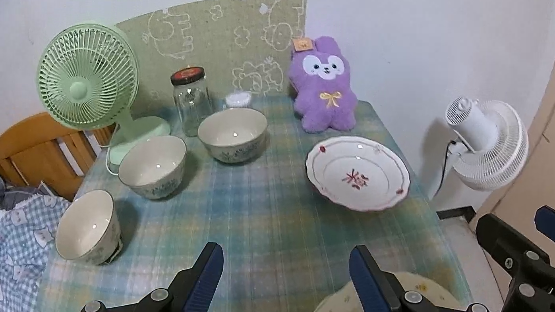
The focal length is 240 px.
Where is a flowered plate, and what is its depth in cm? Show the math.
Location: (356, 172)
Opposite edges: (306, 158), (408, 188)
Size in pixels = √((408 - 306)² + (188 - 158)²) = 106 px
True size ≈ 17.5 cm
Distance from the camera = focal length · true size / size in pixels = 240 · 17.5 / 106 = 39.6 cm
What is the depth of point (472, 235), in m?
1.098
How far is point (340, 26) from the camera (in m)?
0.480
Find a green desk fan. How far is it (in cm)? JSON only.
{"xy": [104, 95], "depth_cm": 31.2}
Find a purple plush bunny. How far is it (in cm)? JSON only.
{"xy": [318, 72], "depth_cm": 46.5}
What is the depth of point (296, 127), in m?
0.523
